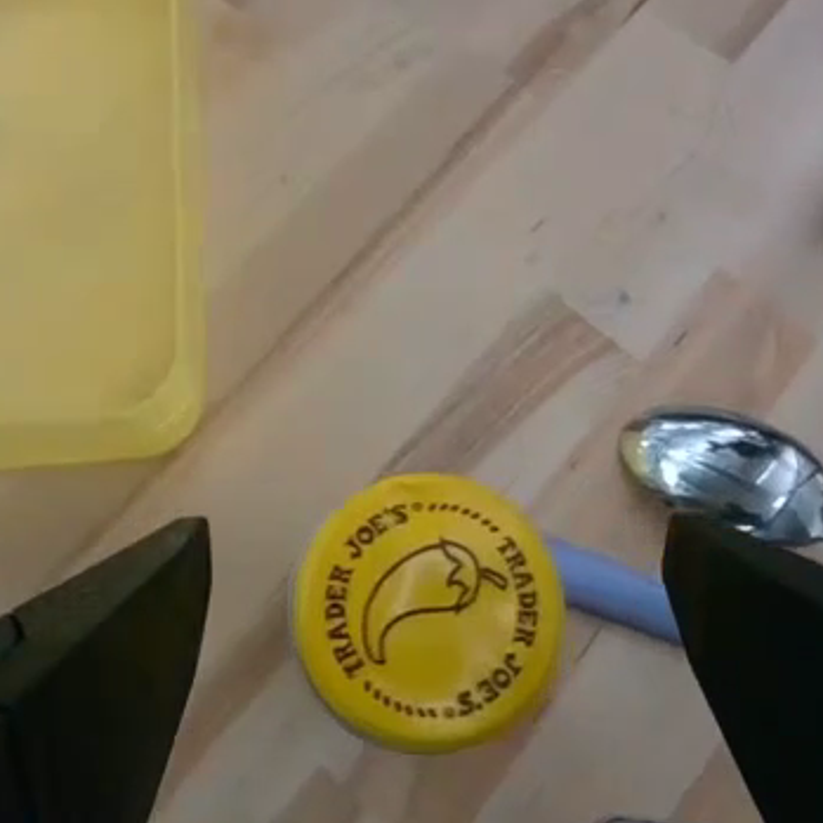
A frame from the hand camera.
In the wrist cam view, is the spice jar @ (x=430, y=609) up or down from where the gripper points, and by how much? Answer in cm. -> 2.1 cm down
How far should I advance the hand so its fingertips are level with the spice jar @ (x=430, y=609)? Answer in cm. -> 1.5 cm
